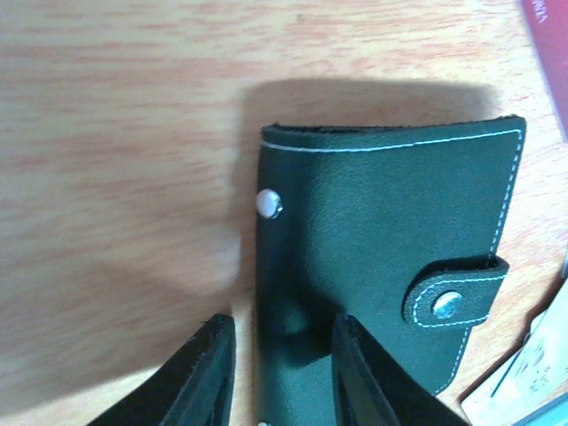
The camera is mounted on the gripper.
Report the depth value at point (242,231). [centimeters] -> Roughly 8.7 cm.
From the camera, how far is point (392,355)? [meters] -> Roughly 0.107 m.
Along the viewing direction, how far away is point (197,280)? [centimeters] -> Roughly 8.7 cm.
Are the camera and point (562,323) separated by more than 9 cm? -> Yes.
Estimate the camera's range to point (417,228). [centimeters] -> Roughly 9.0 cm.
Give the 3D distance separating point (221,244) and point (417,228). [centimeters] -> Roughly 5.0 cm.
